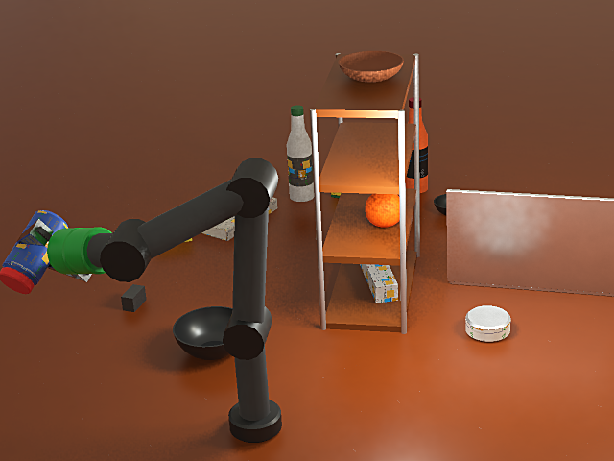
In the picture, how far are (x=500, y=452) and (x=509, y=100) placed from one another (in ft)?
5.36

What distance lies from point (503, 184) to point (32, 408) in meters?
1.30

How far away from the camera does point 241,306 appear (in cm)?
182.4

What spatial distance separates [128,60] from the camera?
3.81 m

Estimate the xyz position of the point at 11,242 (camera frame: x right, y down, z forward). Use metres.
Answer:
(-0.682, 0.028, 2.642)

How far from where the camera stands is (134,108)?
11.143ft

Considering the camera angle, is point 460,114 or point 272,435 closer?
point 272,435

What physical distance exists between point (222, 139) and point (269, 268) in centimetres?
76.3

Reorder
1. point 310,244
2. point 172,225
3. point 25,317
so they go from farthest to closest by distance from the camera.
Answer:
1. point 310,244
2. point 25,317
3. point 172,225

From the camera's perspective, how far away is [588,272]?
2275 mm

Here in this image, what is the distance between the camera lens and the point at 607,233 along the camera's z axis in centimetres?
221.7

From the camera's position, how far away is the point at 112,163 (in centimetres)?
302.7

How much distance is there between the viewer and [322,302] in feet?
7.24

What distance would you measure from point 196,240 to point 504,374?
0.84 m

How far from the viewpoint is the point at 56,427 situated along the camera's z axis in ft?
6.53

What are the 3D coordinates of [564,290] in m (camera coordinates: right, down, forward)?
(0.521, 0.121, 2.312)

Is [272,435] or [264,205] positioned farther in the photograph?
[272,435]
